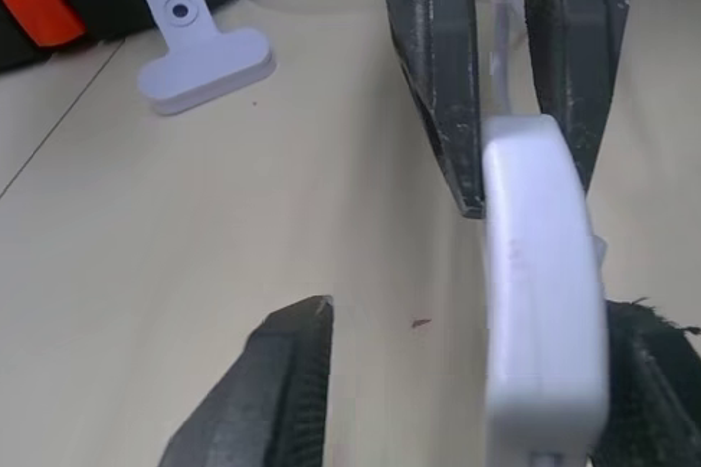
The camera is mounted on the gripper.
1. Width of the switch @ (543,288) please. Measure in meters. Leave out the unit.
0.014
2. How far away from the viewer does the switch @ (543,288) sit? Measure in meters. Leave out the unit.
0.070
